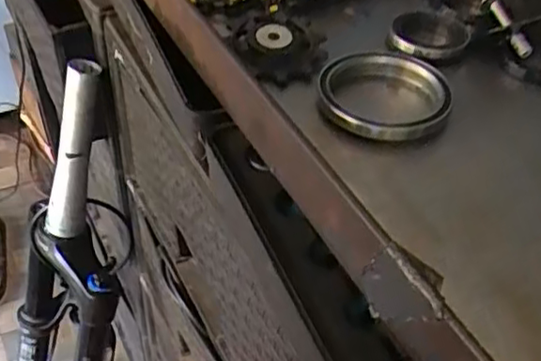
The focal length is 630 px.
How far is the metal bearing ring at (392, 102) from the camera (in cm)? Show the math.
Endpoints: (318, 96), (451, 96)
Actual size ≈ 5.1 cm
Size in pixels = 451 - 318 = 133 px
Depth = focal length * actual size / size in pixels = 630 * 5.1 / 133 = 24.2 cm
